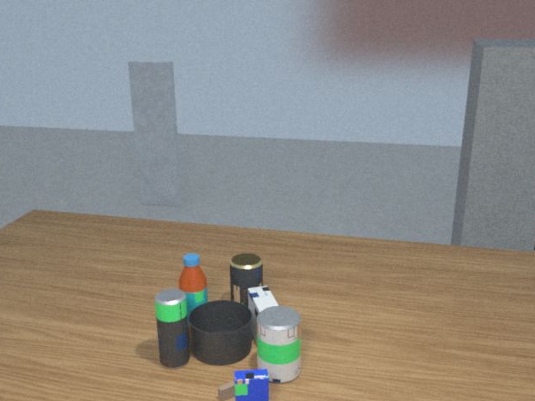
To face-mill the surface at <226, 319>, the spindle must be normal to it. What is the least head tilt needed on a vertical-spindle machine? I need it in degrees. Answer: 88
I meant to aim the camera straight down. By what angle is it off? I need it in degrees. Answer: 70
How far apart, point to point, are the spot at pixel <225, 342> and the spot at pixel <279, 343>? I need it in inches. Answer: 4.3
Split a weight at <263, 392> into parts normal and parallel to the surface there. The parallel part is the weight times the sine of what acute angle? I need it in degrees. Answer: 90
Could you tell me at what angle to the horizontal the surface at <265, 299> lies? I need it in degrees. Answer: 0
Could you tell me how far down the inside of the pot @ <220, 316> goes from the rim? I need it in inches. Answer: 2.5
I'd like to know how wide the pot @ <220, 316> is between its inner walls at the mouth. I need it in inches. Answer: 4.4
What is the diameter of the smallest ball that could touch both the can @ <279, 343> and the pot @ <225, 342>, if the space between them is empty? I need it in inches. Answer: 1.2
